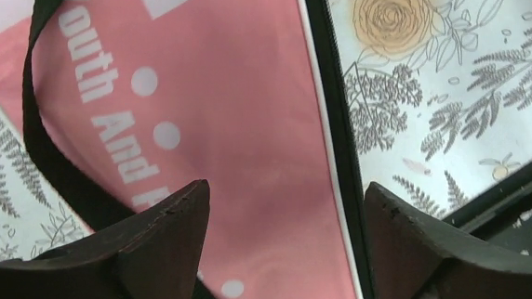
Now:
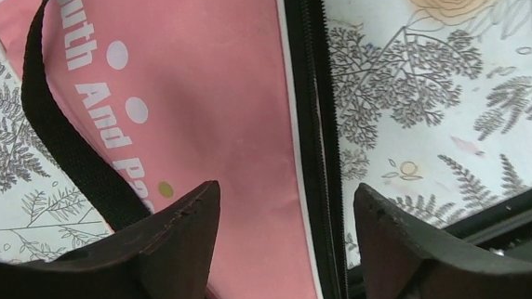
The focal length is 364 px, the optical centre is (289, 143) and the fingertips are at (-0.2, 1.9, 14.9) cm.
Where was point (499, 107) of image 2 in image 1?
[439, 129]
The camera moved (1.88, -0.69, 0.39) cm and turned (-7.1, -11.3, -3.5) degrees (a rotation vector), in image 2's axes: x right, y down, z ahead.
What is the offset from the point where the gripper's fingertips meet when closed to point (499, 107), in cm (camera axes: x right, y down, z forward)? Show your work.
Match in image 1: (439, 129)
Lens distortion: small
With the camera's turn undone = (439, 129) rotated by (7.1, 11.3, 3.5) degrees = (536, 92)
Disparity in x = 536 - 499 = 37 px
Pixels from centre = 536 - 289 = 247 px
Depth = (focal length · move right - pixels from centre · move ahead) / disparity = (364 · 1.88 - 247 · 0.39) / 37 = (684.32 - 96.33) / 37 = 587.99 / 37 = 15.9 cm
Right of the camera = (x - centre x) · depth / focal length = (499 - 289) · 15.9 / 364 = 9.2 cm
Down from the camera = (y - centre y) · depth / focal length = (107 - 143) · 15.9 / 364 = -1.6 cm
Offset = (right, down, depth) - fingertips = (9.2, -1.6, 15.9) - (-0.2, 1.9, 14.9) = (9.4, -3.5, 1.0) cm
Between the fingers? no
